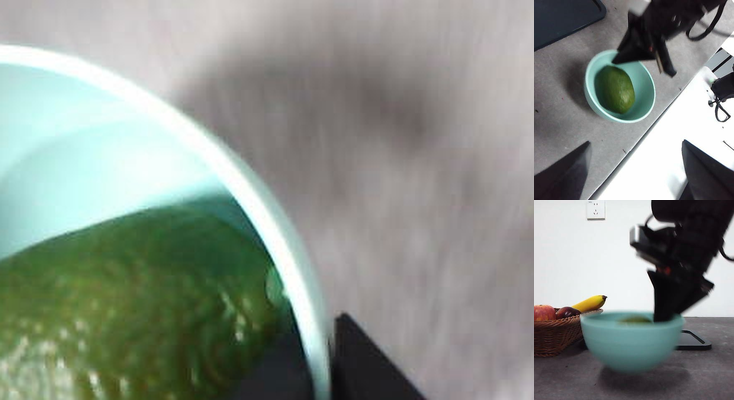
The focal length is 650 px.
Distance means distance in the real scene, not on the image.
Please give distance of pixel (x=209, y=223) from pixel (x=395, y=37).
About 7.5 centimeters apart.
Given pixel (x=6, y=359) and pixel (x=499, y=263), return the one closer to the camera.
The closer one is pixel (x=6, y=359).
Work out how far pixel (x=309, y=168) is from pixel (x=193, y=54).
4.7 centimeters or so.
